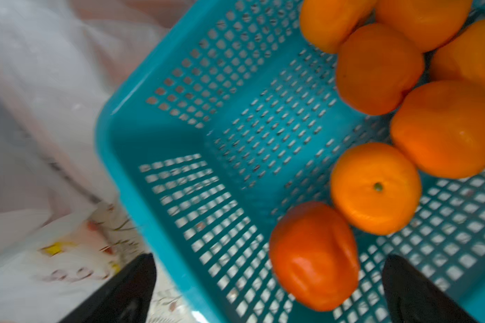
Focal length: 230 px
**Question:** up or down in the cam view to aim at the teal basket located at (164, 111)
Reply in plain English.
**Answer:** Up in the wrist-cam view.

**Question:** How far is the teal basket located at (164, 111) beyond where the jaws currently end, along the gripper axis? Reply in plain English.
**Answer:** Something like 13.5 cm.

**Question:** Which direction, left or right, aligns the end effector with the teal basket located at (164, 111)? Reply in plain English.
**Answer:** Hmm, left.

